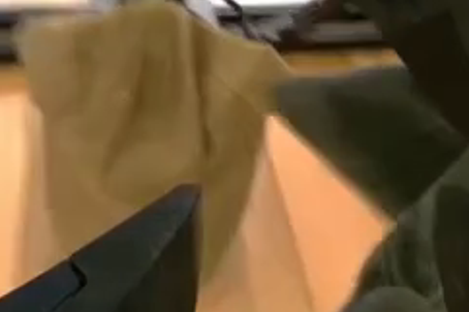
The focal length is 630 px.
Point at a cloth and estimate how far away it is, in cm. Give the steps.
Pixel: (152, 86)
Edge pixels: (39, 111), (258, 152)
Apparent size = √((258 − 39)² + (152 − 111)²) = 223 px
Real size ≈ 14.7 cm
Distance from the camera = focal length × real size ÷ apparent size = 630 × 14.7 ÷ 223 = 41.5 cm
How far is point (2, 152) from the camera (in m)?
0.533
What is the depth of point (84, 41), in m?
0.373
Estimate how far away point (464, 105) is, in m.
0.146
